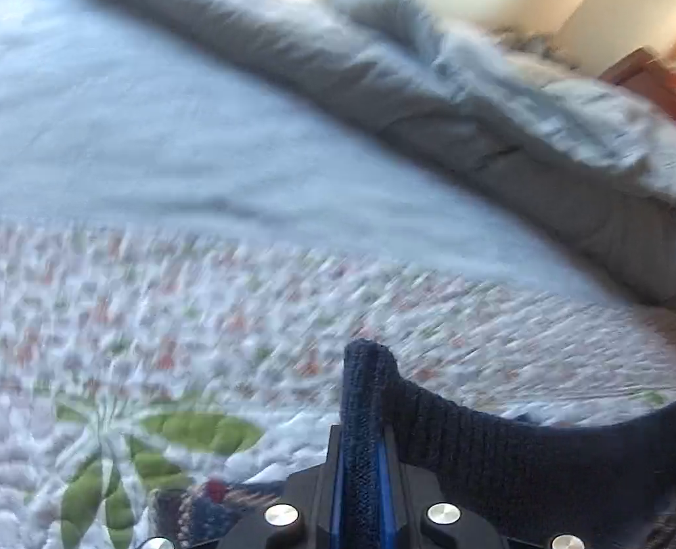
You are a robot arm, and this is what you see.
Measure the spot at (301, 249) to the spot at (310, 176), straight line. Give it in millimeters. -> roughly 133 mm
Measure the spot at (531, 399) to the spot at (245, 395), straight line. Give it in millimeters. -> roughly 278 mm
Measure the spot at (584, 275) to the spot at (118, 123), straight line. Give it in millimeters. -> roughly 717 mm
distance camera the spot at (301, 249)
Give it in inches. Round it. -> roughly 15 in
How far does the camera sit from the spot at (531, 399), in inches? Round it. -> roughly 14 in
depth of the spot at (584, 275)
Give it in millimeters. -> roughly 590 mm
